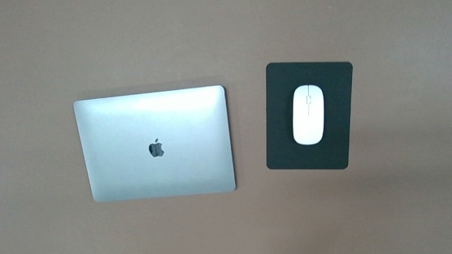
Which would leave more of the scene visible when the robot holds it up to its camera, the white mouse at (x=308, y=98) or the silver laptop?
A) the silver laptop
B) the white mouse
=> B
If each had a box made to fit it snugly and you swapped their boxes, which would rattle around loosely, the white mouse or the silver laptop?
A) the white mouse
B) the silver laptop
=> A
After mirroring the image top-to-bottom, which would appear higher, the silver laptop or the white mouse?
A) the silver laptop
B) the white mouse
=> A
If someone accidentally deleted half the image and the silver laptop vanished, which half went, left or right?
A) right
B) left
=> B
Listing them right to left as the camera sees them, which should I name first, the white mouse or the silver laptop?
A) the silver laptop
B) the white mouse
=> B
